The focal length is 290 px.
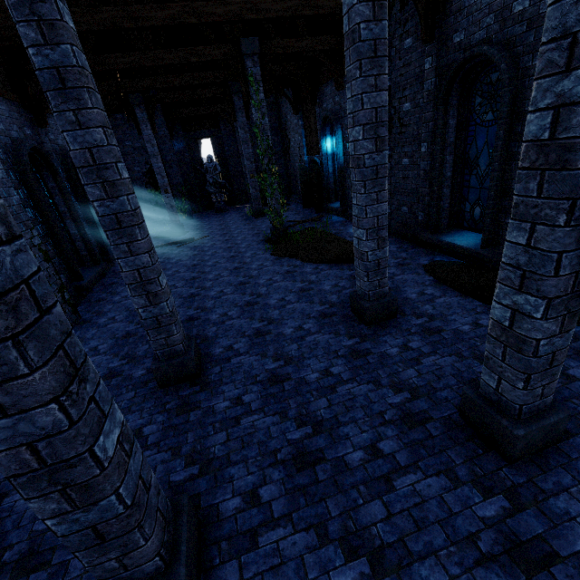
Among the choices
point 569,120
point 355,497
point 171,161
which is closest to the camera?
point 569,120

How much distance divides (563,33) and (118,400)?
6670mm

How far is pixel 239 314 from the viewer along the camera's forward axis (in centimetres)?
708

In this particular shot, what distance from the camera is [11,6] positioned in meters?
2.99

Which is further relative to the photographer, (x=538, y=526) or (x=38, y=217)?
(x=38, y=217)

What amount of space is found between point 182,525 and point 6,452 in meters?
1.70

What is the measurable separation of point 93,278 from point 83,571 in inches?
357

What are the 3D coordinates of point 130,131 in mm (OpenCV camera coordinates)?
(-10316, -10199, 18703)

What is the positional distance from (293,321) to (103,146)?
4.46 meters

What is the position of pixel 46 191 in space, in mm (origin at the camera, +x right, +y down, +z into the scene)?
(-8102, -3274, 9656)

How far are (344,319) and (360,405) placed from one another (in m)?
2.32

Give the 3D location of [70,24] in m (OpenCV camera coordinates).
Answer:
(-2.50, -3.02, 3.29)

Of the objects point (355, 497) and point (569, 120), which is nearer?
point (569, 120)

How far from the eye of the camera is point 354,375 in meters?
4.67

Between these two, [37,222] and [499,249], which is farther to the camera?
[37,222]

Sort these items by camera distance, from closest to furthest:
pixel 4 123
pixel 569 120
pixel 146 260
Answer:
1. pixel 569 120
2. pixel 146 260
3. pixel 4 123

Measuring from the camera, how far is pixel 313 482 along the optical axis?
327 cm

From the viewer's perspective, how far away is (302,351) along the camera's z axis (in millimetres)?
5438

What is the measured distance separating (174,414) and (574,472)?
16.2ft

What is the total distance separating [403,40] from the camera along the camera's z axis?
8.05 meters

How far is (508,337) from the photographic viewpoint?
2.83m

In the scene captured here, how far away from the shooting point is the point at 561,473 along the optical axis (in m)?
2.99

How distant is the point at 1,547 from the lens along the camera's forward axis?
3.13 metres
